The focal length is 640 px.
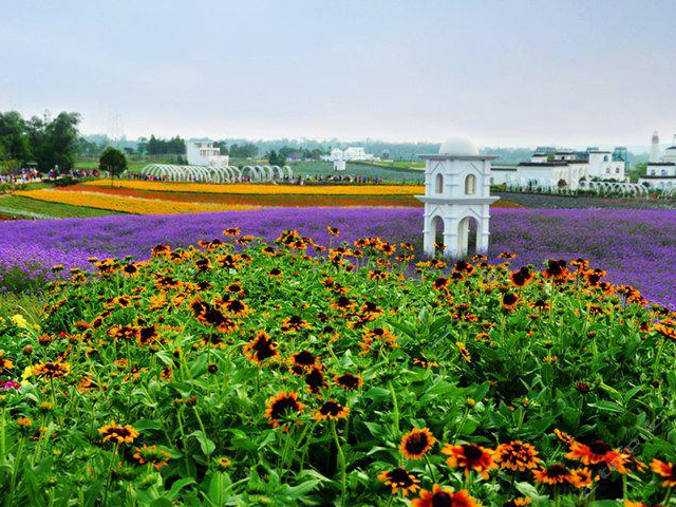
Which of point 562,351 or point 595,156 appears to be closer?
point 562,351

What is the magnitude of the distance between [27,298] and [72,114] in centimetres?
6950

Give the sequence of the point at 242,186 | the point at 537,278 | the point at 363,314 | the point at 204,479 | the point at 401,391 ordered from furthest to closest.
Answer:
the point at 242,186 → the point at 537,278 → the point at 363,314 → the point at 401,391 → the point at 204,479

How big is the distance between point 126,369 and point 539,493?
2.46 m

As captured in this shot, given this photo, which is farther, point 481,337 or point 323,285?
point 323,285

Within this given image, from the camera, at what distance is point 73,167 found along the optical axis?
68.2 meters

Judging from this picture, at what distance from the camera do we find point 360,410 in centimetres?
308

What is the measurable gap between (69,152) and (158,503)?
72.2 m

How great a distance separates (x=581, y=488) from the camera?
2574 mm

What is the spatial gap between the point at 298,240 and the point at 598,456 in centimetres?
489

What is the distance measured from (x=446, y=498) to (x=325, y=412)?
0.78 m

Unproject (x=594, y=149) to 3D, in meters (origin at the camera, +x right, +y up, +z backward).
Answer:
(31.98, 12.99, -80.26)

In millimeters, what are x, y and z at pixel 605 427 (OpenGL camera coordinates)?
(1525, -990, -3662)

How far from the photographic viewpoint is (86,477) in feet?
8.16

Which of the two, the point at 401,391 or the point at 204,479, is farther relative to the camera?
the point at 401,391

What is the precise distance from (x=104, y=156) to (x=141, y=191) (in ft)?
35.8

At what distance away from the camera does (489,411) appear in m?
3.42

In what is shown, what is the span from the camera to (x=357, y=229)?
17.5 meters

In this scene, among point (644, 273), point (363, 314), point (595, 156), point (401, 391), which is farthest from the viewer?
point (595, 156)

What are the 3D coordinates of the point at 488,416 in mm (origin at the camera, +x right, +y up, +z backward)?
(802, -869, -3418)

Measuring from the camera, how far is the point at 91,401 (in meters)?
3.25

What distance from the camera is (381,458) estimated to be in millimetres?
3000

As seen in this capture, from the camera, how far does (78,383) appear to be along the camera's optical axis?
12.5 feet
